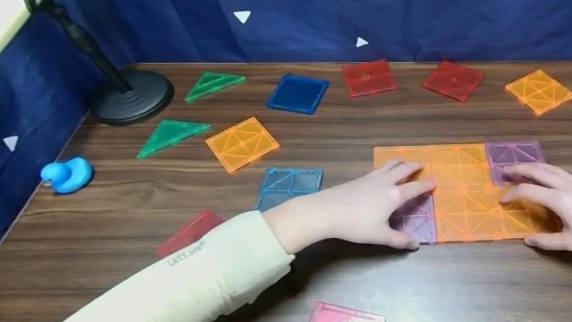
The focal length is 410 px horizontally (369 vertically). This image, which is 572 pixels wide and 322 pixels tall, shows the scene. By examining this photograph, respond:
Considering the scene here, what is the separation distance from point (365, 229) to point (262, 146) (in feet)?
0.78

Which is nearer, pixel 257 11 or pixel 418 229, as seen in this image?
pixel 418 229

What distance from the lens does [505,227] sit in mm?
442

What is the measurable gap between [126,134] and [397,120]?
0.39 meters

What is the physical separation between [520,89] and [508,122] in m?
0.07

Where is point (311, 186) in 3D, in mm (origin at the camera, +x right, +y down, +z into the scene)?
(33, 36, 546)

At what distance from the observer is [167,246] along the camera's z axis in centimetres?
54.3

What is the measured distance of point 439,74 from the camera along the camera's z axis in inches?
24.05

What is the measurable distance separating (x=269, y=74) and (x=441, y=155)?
328 mm

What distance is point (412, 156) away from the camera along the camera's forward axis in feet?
1.73

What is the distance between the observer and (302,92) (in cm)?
64.8

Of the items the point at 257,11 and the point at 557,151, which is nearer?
the point at 557,151

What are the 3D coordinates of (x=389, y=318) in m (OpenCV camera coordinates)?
(0.105, 0.179, 0.425)

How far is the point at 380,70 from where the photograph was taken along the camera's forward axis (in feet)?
2.11

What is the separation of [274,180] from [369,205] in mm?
176

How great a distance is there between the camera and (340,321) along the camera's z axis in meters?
0.43

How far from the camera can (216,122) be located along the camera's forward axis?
64.6cm

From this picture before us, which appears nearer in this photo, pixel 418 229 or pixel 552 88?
pixel 418 229

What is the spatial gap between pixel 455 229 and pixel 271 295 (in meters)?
0.22

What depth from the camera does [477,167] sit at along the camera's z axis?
0.50m

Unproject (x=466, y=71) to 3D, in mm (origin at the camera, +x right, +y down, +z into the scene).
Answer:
(283, -159, 606)
